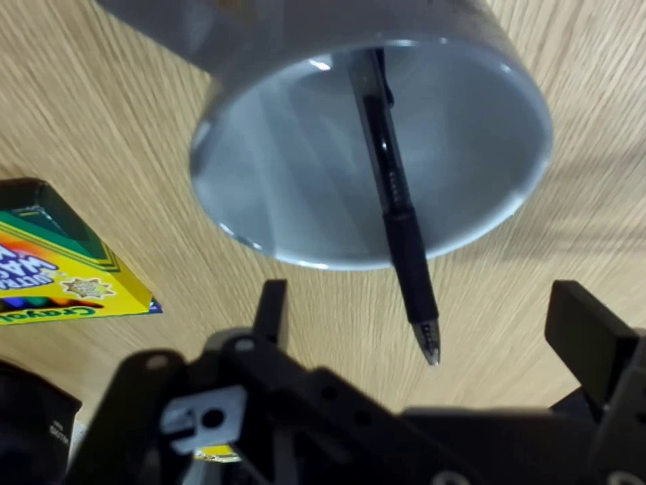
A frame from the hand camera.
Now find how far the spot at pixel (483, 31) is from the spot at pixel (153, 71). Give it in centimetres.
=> 14.9 centimetres
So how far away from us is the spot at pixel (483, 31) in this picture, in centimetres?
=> 10.6 centimetres
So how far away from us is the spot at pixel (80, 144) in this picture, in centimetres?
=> 24.2 centimetres
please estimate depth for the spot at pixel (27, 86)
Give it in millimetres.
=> 211 millimetres
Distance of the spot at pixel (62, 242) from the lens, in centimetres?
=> 28.7 centimetres
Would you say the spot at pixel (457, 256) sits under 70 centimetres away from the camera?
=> yes
